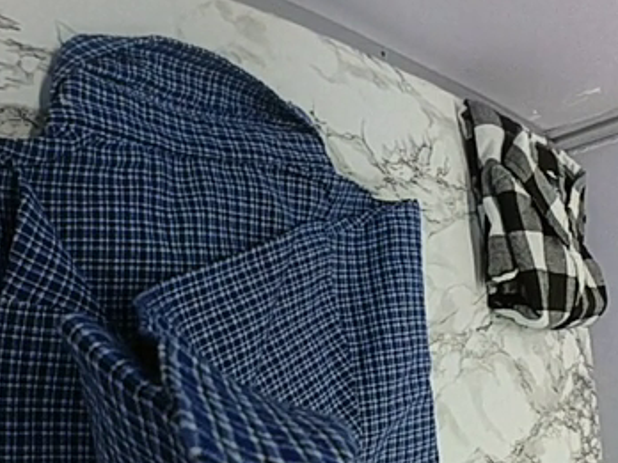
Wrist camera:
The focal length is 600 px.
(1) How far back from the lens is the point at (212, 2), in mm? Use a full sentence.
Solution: The point at (212, 2) is at a depth of 361 mm.
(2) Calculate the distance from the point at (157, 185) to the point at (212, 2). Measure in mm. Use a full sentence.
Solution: The 3D distance between the point at (157, 185) and the point at (212, 2) comes to 145 mm.
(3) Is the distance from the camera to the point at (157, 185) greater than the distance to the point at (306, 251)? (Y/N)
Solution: N
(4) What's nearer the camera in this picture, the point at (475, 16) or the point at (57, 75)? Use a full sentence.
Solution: In the depth comparison of the point at (475, 16) and the point at (57, 75), the closer one is the point at (57, 75).
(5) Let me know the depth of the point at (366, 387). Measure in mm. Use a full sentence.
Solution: Seen from the camera, the point at (366, 387) lies at a depth of 349 mm.
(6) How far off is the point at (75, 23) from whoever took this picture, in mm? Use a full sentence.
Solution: The point at (75, 23) is at a depth of 287 mm.
